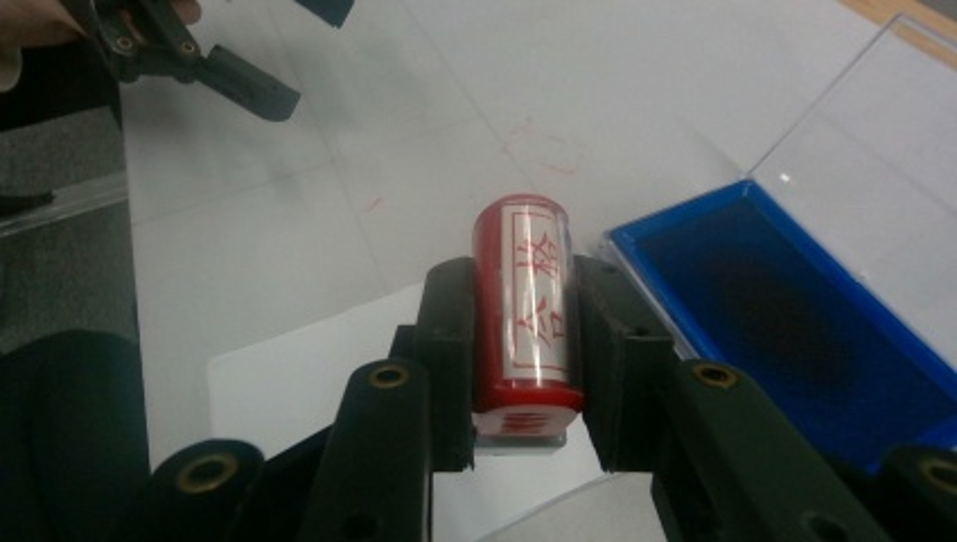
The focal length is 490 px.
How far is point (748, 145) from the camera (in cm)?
28.0
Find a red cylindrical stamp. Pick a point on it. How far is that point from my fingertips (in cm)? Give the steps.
Where the fingertips would meet: pixel (516, 299), depth ≈ 11.2 cm
Red cylindrical stamp: pixel (527, 400), depth ≈ 8.2 cm
Ahead = object depth - fingertip depth = 8.2 - 11.2 = -3.0 cm
Right of the fingertips ≈ -0.1 cm
Down from the fingertips ≈ 1.5 cm
Distance = √(ahead² + right² + down²) = √((-3.0)² + (-0.1)² + 1.5²) = 3.4 cm
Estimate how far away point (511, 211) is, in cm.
9.9
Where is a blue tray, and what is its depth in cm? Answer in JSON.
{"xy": [773, 312], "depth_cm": 20.3}
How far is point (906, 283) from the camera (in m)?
0.229
